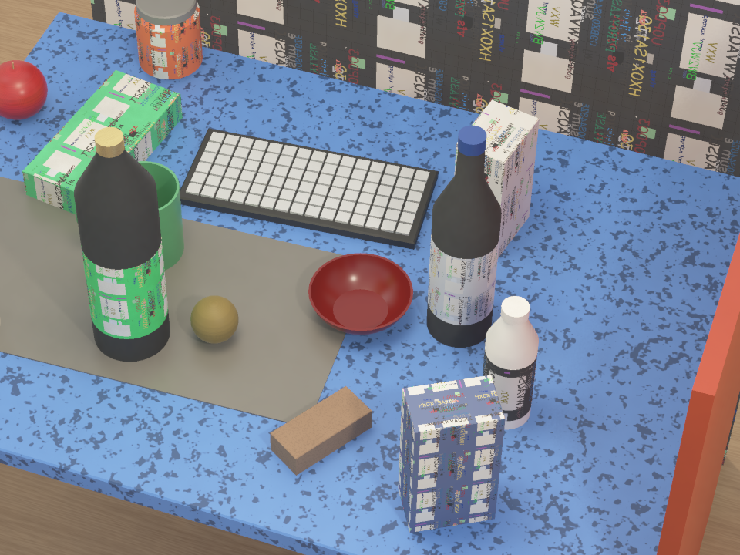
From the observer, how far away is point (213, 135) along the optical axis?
243.8cm

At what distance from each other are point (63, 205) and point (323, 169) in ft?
1.060

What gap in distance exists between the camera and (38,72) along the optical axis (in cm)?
245.3

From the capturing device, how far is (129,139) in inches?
94.16

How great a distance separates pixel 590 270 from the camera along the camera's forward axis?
7.584 ft

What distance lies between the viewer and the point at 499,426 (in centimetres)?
194.4

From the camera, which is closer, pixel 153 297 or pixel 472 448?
pixel 472 448

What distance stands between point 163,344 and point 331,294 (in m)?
0.207

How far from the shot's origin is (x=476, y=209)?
2.078m

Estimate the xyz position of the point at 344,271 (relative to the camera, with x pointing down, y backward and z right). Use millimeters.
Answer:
(-7, -2276, -30)

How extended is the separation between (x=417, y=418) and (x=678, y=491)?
0.980ft

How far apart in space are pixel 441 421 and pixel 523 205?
472mm

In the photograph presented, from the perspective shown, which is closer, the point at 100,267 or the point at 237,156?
the point at 100,267

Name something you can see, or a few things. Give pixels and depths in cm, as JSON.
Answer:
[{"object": "bowl", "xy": [361, 293], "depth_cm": 227.4}, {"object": "bottle", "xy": [122, 252], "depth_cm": 207.0}]

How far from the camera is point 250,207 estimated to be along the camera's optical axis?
2356 millimetres

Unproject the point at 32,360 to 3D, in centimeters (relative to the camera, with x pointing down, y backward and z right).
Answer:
(9.5, -220.6, -38.6)

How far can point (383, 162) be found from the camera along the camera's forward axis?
7.919 ft

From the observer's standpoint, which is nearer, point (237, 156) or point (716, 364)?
point (716, 364)
